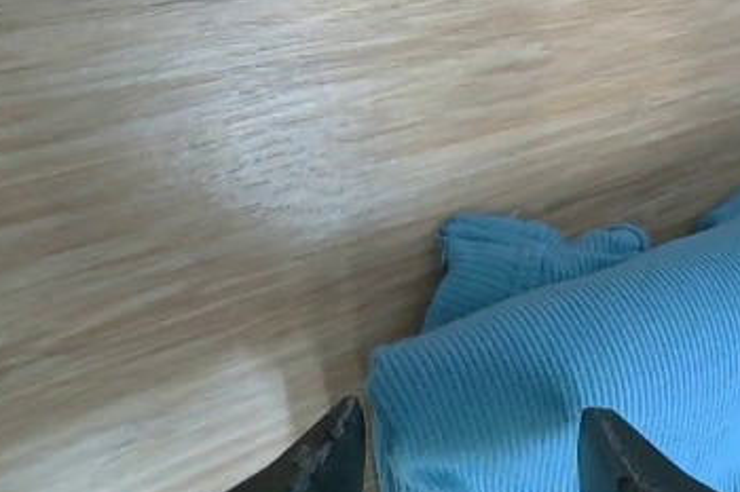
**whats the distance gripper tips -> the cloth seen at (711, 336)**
57 mm

